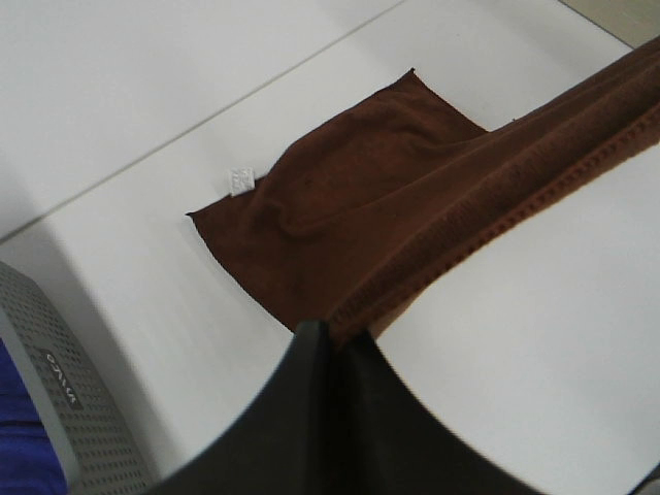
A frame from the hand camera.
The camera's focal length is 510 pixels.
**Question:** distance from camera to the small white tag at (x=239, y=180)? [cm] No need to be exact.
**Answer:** Approx. 53 centimeters

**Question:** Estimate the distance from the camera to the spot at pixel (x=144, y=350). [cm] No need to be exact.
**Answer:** Approx. 47 centimeters

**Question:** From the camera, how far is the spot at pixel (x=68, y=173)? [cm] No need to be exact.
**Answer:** Approx. 55 centimeters

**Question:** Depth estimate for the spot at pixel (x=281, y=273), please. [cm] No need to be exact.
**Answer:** Approx. 49 centimeters

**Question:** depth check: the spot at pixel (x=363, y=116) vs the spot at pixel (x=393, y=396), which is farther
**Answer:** The spot at pixel (x=363, y=116)

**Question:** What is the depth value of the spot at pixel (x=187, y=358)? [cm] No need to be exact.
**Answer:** Approx. 46 centimeters

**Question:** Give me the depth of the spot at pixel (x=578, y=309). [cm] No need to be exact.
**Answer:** Approx. 48 centimeters

